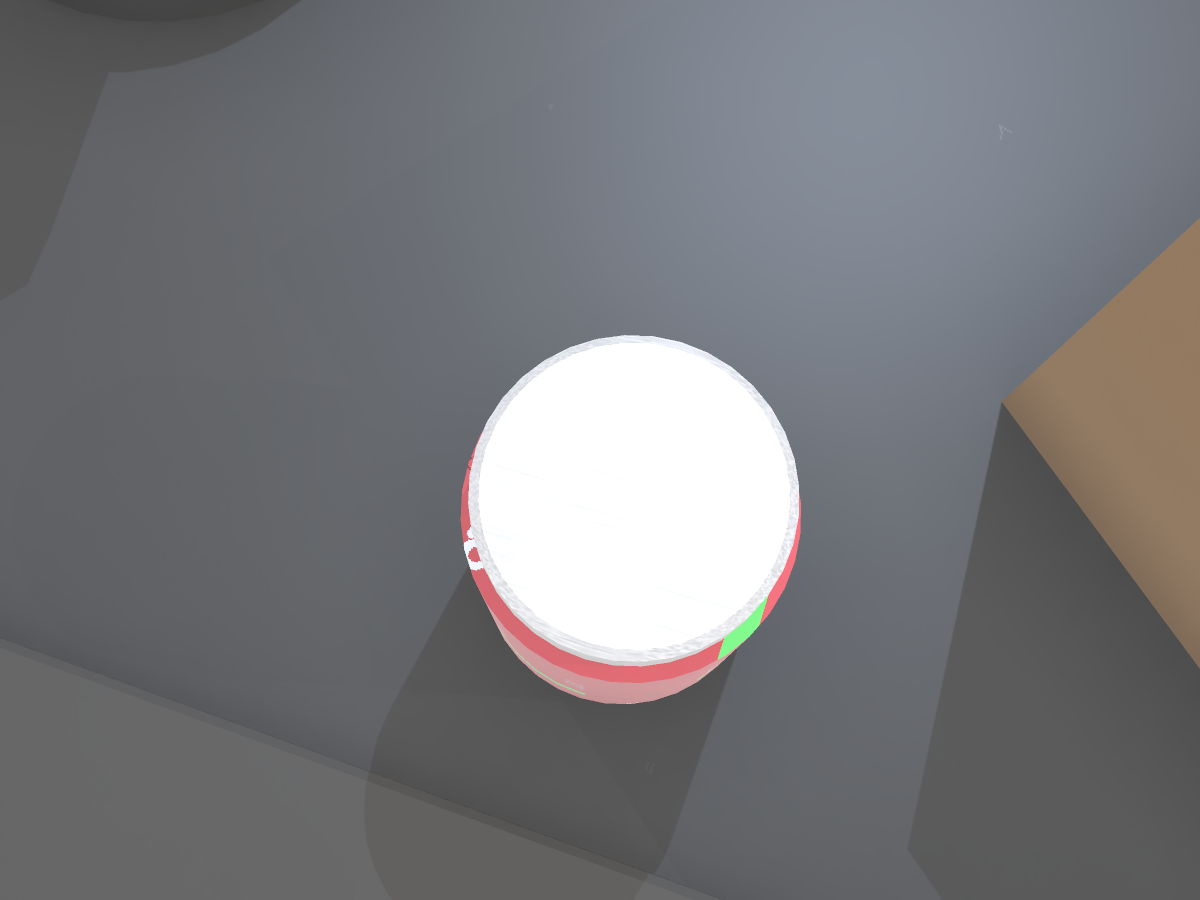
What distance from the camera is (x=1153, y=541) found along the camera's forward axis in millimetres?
382

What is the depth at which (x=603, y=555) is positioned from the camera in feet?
0.991

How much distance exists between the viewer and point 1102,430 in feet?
1.215

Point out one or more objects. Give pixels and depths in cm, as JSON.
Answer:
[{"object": "jar", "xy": [630, 516], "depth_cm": 30.3}]

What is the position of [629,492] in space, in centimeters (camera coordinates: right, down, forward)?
(0.5, 0.8, 30.4)

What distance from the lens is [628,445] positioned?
30.6 centimetres

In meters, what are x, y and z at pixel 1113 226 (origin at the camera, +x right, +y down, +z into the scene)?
(0.129, -0.056, 0.424)

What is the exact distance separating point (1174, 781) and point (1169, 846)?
0.015m

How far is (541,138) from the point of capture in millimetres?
427

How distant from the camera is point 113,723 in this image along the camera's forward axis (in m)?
0.385

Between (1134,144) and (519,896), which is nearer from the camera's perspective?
(519,896)

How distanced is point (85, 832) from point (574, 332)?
0.534 ft

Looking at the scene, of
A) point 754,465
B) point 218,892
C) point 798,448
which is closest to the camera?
point 754,465

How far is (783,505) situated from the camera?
0.304 meters

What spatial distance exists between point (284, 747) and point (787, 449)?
0.485ft

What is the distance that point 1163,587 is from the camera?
39.3 cm

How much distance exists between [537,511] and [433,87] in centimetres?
16.6

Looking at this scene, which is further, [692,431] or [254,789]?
[254,789]
